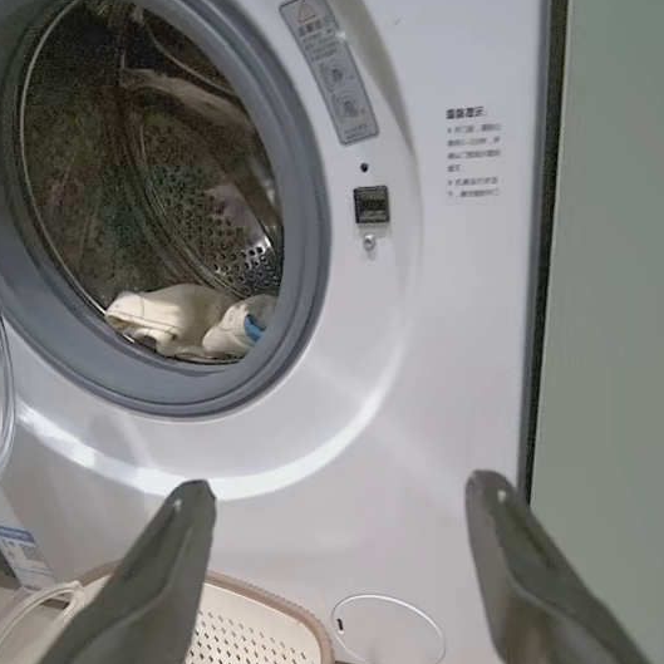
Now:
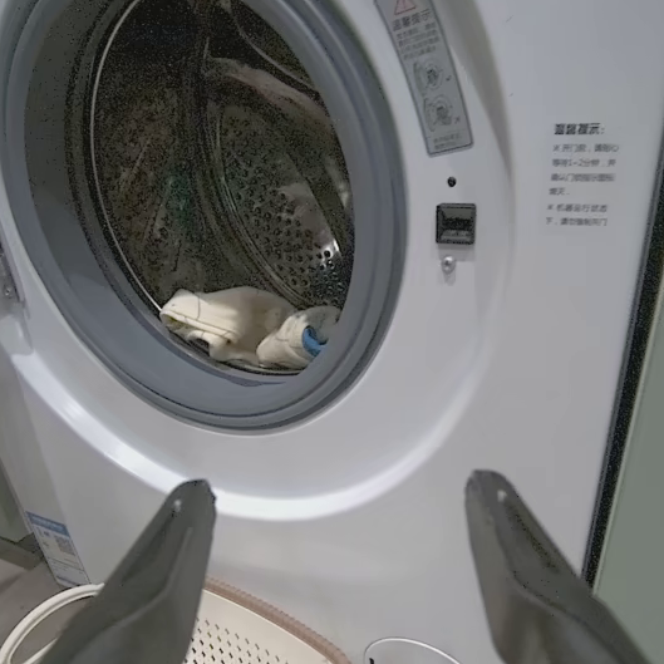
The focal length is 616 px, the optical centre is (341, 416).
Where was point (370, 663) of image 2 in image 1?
[339, 624]
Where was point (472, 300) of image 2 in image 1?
[393, 273]
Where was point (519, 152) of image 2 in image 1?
[418, 136]
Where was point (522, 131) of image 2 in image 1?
[419, 117]
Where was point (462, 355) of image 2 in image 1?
[390, 324]
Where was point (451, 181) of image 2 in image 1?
[363, 167]
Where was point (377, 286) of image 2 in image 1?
[307, 269]
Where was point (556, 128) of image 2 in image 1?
[447, 113]
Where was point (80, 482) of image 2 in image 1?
[42, 487]
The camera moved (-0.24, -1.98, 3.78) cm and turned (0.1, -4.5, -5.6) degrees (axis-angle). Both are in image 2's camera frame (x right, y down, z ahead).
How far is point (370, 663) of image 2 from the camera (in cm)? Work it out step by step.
In image 1: (339, 624)
Lens distortion: small
Corrected for the turn = (339, 624) rotated by (-0.1, 4.5, 5.6) degrees = (367, 627)
Shift in y = 627 - 663 = -36 px
Pixels from centre = 627 - 416 = 211 px
Depth = (focal length * move down - pixels from centre * move ahead) / shift = (616 * (-1.98) - 211 * 3.78) / (-36) = (-1219.68 - 797.58) / (-36) = -2017.26 / (-36) = 56.0 cm
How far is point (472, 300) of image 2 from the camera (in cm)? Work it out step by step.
In image 1: (393, 273)
Lens distortion: small
Corrected for the turn = (393, 273) rotated by (-0.1, 4.5, 5.6) degrees = (456, 281)
Shift in y = 281 - 300 = -19 px
Pixels from centre = 281 - 416 = -135 px
Depth = (focal length * move down - pixels from centre * move ahead) / shift = (616 * (-1.98) - (-135) * 3.78) / (-19) = (-1219.68 - (-510.3)) / (-19) = -709.38 / (-19) = 37.3 cm
